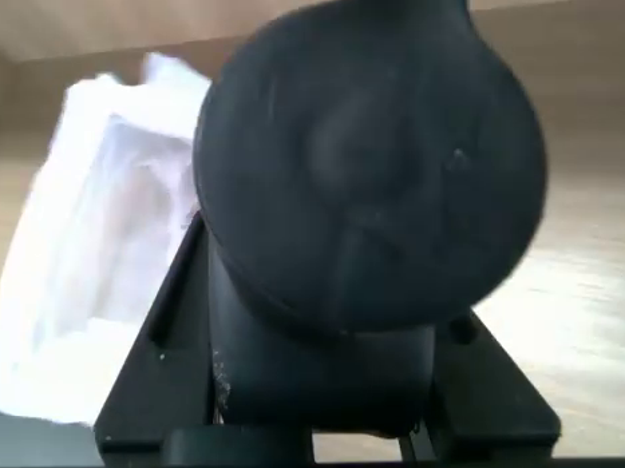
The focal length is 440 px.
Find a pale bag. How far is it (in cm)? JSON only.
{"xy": [82, 266], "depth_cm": 49.0}
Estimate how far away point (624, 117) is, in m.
0.373
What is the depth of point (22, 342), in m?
0.397
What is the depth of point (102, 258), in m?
0.508
